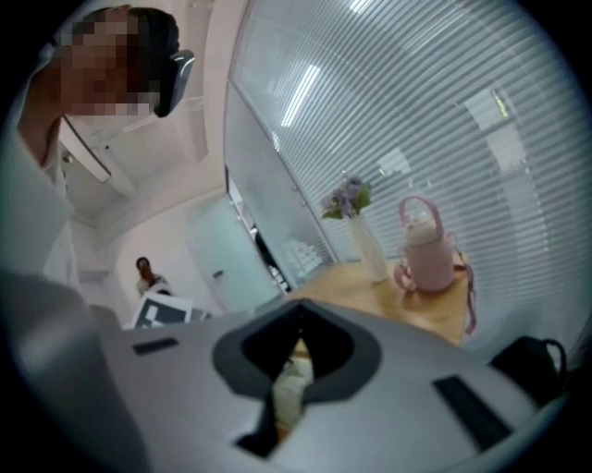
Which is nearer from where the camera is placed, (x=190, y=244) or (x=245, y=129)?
(x=245, y=129)

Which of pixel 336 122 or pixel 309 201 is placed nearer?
pixel 336 122

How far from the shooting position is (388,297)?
30.0 centimetres

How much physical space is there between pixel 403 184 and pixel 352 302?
37.4cm

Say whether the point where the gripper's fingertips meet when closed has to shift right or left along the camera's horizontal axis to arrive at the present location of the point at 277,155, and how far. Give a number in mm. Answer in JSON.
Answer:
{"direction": "left", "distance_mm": 111}

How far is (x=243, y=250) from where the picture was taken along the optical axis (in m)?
2.349

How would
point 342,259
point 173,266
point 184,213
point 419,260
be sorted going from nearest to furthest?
point 419,260 < point 342,259 < point 173,266 < point 184,213

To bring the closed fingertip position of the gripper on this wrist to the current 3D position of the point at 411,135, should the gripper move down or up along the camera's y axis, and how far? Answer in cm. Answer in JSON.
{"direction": "up", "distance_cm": 30.3}

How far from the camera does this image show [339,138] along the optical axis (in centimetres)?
42.4

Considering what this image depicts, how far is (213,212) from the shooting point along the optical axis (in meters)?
2.279

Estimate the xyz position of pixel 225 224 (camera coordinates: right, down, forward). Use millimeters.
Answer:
(-1303, -133, 2320)

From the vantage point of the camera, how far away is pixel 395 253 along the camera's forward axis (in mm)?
455

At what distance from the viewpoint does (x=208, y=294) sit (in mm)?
1989

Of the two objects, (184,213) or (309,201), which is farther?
(184,213)

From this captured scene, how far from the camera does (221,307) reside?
202.1 cm

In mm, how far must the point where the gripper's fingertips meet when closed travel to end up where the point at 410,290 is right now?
327

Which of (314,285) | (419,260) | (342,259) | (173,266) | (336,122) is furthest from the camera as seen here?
(173,266)

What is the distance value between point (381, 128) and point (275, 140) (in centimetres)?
57.1

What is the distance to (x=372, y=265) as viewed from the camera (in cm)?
36.6

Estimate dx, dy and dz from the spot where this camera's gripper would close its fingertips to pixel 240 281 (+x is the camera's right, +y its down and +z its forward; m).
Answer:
(-0.996, 0.791, 2.119)

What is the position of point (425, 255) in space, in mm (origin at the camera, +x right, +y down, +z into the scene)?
(249, 45, 214)

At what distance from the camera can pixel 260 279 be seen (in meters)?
2.360

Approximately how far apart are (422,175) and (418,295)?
30.5cm

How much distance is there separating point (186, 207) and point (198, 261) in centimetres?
102.1

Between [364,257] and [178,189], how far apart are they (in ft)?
10.549

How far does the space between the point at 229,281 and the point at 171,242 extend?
1239 millimetres

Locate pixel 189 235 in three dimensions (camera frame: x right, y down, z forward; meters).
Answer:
(-1.887, 0.048, 2.054)
